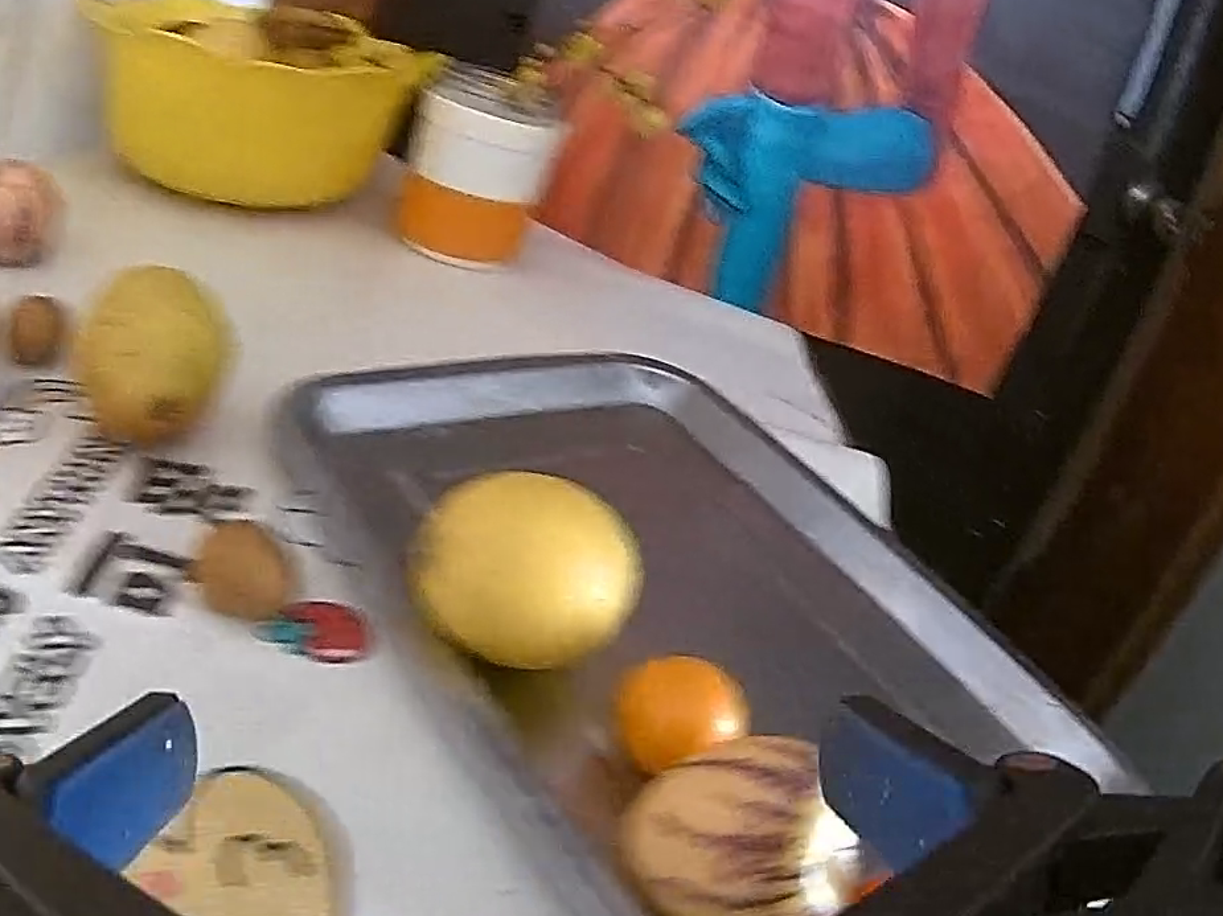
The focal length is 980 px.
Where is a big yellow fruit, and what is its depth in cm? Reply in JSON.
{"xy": [524, 588], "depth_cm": 25.0}
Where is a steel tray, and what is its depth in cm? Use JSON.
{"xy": [475, 380], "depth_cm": 39.0}
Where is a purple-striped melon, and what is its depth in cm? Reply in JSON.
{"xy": [719, 853], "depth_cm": 18.8}
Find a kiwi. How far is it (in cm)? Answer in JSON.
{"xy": [239, 569], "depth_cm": 25.0}
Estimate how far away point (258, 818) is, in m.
0.20
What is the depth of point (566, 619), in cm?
25.3
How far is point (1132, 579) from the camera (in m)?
0.82
